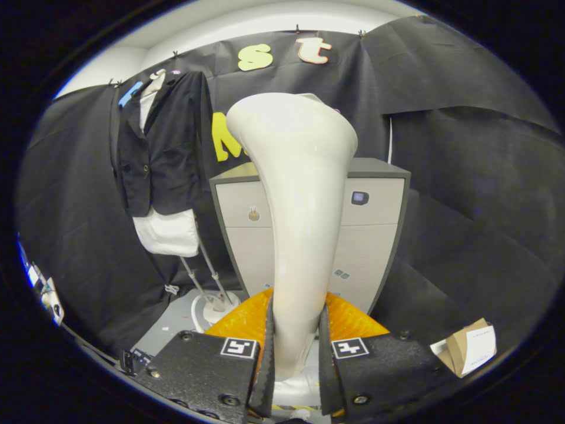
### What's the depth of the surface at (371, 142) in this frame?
roughly 0.855 metres

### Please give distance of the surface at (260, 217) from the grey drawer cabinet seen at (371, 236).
roughly 0.318 metres

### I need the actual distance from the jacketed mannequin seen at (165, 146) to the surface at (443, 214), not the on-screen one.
roughly 1.073 metres

